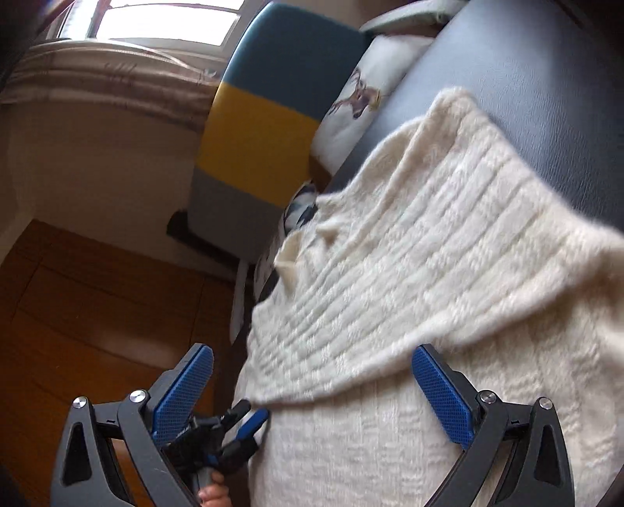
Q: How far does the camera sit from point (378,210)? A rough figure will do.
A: That's 170 mm.
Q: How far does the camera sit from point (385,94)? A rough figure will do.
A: That's 413 mm.
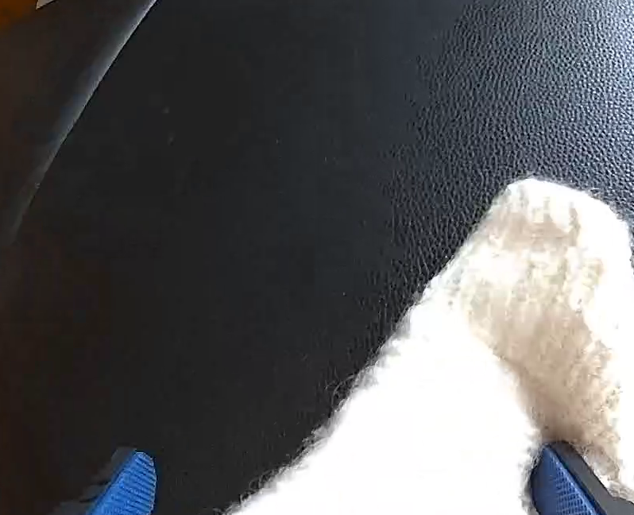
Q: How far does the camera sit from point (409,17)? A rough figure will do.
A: That's 192 mm.
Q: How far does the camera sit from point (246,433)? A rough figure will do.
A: That's 146 mm.
